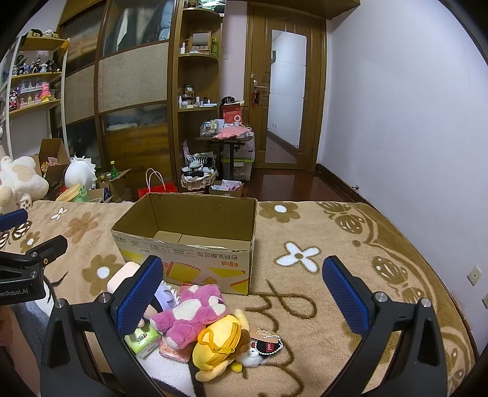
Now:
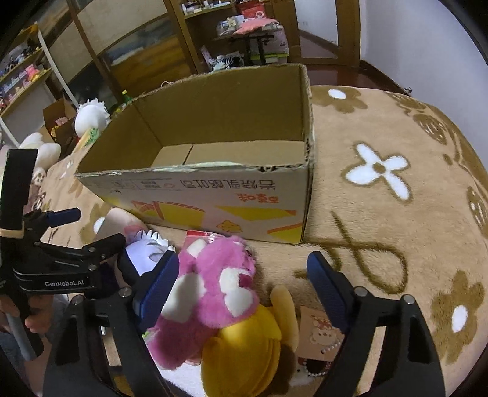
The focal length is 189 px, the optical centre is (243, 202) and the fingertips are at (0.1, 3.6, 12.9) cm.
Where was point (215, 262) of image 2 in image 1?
[206, 293]
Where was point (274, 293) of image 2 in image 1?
[235, 312]
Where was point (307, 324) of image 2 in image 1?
[254, 327]
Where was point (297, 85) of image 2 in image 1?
[252, 212]
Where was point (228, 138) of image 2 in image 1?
[207, 234]
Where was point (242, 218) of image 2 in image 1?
[218, 275]
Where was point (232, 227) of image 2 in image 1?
[212, 281]
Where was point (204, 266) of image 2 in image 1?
[199, 295]
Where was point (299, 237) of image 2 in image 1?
[247, 290]
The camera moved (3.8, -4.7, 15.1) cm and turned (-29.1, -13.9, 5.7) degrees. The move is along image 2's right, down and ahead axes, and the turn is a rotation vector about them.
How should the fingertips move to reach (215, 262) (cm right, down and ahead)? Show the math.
Same point in image 1: (206, 293)
Lens distortion: too large to triangulate
Estimated depth ≈ 12.8 cm
Right of the camera ≈ -2.0 cm
Down from the camera ≈ 4.2 cm
From the fingertips = (right, down, depth) - fingertips = (-2.0, 4.2, 12.8) - (0.1, 3.6, 12.9) = (-2.1, 0.6, -0.1) cm
Between the fingers? maybe
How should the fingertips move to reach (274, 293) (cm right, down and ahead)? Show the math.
Same point in image 1: (235, 312)
Lens distortion: too large to triangulate
Estimated depth ≈ 12.3 cm
Right of the camera ≈ 2.2 cm
Down from the camera ≈ 6.5 cm
From the fingertips = (right, down, depth) - fingertips = (2.2, 6.5, 12.3) - (0.1, 3.6, 12.9) = (2.1, 2.9, -0.6) cm
Between the fingers? no
